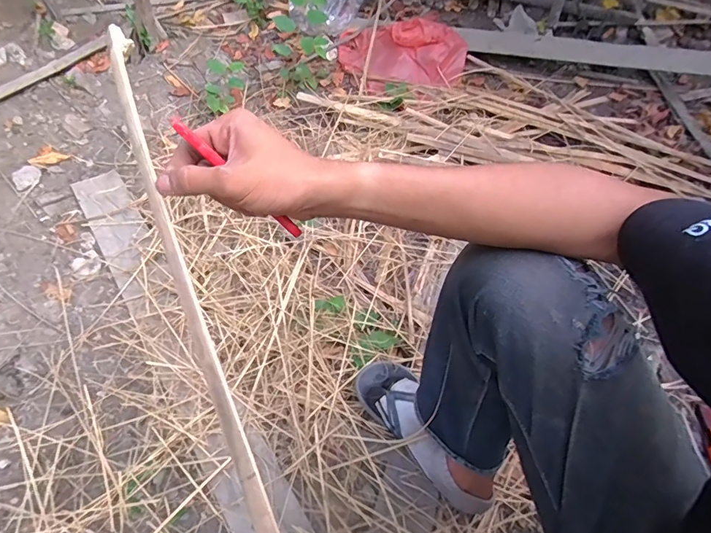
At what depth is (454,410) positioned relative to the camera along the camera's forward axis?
0.562 meters

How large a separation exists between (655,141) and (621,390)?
1.046 metres

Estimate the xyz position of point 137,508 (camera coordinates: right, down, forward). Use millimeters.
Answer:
(-355, 391, 710)

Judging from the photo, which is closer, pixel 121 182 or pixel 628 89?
pixel 121 182

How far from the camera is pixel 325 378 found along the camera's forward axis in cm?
81.9

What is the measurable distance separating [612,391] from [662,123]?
3.731 ft

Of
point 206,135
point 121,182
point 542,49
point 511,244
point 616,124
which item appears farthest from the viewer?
point 542,49

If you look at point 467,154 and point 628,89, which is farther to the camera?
point 628,89

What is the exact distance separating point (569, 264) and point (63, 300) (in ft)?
2.995

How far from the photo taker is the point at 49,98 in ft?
3.539

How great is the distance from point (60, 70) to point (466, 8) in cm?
128.2

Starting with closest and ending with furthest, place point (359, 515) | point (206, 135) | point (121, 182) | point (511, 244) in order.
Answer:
point (206, 135), point (511, 244), point (359, 515), point (121, 182)

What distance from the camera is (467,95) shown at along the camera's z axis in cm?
119.5

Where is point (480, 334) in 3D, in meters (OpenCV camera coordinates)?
(0.116, 0.061, 0.402)

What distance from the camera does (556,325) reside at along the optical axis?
36.0 cm

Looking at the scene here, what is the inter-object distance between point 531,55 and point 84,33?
1340mm

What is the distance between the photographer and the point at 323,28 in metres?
1.364

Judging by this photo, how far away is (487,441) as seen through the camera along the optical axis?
0.559m

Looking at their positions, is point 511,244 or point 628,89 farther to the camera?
point 628,89

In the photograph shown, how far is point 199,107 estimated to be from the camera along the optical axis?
1.142 meters

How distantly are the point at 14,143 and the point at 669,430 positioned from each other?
1334mm

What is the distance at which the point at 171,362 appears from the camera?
31.31 inches

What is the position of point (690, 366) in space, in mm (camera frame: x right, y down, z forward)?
(227, 67, 300)
